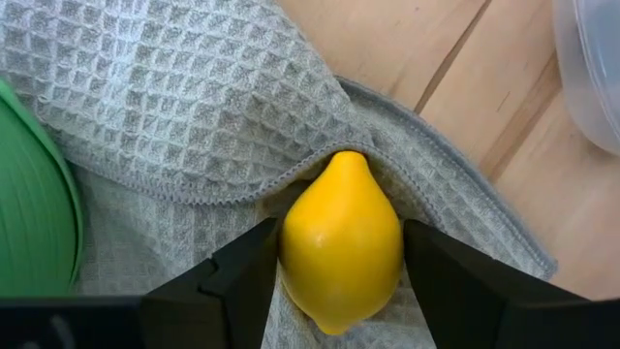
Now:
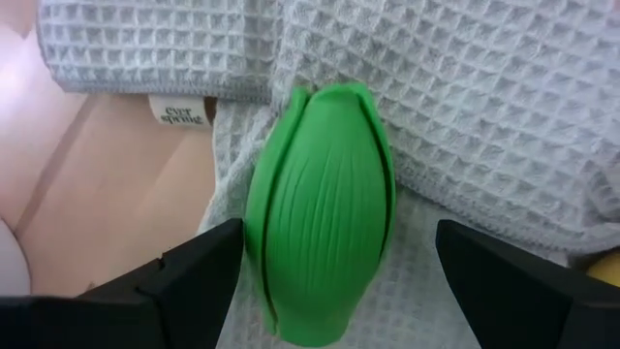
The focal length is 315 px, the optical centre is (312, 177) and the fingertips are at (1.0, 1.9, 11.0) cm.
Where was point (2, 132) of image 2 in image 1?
out of view
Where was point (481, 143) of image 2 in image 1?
[141, 116]
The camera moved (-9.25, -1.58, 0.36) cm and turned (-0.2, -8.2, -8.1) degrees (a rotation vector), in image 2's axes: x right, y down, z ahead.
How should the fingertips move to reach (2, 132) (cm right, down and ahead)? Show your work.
Same point in image 1: out of view, so can't triangulate
Depth ≈ 16.1 cm
Right of the camera ≈ -16.1 cm
Down from the camera ≈ -2.3 cm
From the fingertips = (right, down, depth) - fingertips = (-16.1, -2.3, 16.1) - (1.0, 1.9, 11.0) = (-17.1, -4.2, 5.1) cm
Between the fingers? no
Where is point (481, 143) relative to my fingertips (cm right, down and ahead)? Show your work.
Same point in image 1: (141, 116)
Lens distortion: small
Corrected for the turn = (141, 116) rotated by (0.2, 8.2, 8.1) degrees = (205, 100)
Disparity in x = 205 - 481 = -276 px
Pixels from centre = 205 - 312 = -107 px
Depth = (focal length × move right - pixels from centre × move ahead) / disparity = (315 × (-9.25) - (-107) × 0.36) / (-276) = (-2913.75 - (-38.52)) / (-276) = -2875.23 / (-276) = 10.4 cm
Right of the camera = (x - centre x) × depth / focal length = (481 - 312) × 10.4 / 315 = 5.6 cm
Down from the camera = (y - centre y) × depth / focal length = (143 - 177) × 10.4 / 315 = -1.1 cm
From the fingertips = (right, down, depth) - fingertips = (5.6, -1.1, 10.4) - (1.0, 1.9, 11.0) = (4.6, -3.0, -0.6) cm
Between the fingers? no
